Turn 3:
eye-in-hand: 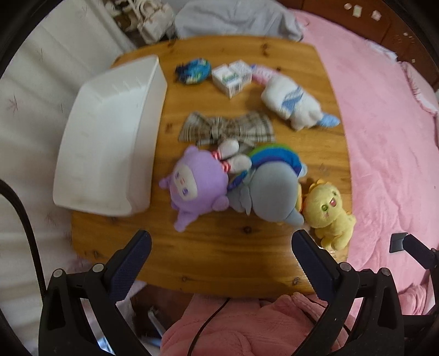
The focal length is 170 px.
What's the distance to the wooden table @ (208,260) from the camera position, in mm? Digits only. 272
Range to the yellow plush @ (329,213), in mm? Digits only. 213
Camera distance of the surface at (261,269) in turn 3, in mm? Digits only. 264
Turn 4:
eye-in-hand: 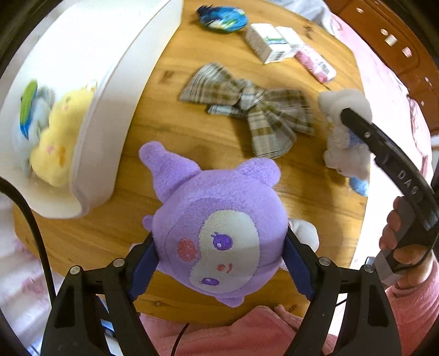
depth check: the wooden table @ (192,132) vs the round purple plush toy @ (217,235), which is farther wooden table
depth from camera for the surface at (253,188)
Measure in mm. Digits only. 88
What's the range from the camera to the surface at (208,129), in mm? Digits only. 177
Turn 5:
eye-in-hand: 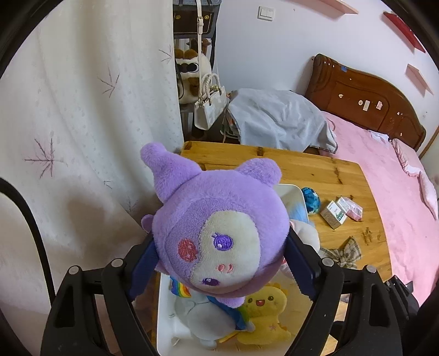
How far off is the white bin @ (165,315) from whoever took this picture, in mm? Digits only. 186
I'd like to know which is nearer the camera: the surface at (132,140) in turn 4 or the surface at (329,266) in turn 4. surface at (329,266) in turn 4
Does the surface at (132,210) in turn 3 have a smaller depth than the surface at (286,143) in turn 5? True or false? True.
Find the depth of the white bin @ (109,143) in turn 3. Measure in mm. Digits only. 337
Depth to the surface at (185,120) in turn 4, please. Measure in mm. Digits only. 173
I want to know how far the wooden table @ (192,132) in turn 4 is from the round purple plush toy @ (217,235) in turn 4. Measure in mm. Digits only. 125
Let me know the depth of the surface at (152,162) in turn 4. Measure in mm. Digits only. 99
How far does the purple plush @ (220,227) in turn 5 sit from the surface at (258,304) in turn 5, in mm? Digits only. 202
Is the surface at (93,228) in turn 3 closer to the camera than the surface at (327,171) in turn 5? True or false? True.
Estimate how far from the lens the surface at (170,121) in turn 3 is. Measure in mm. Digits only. 322
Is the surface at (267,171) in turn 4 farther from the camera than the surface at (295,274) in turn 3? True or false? False.
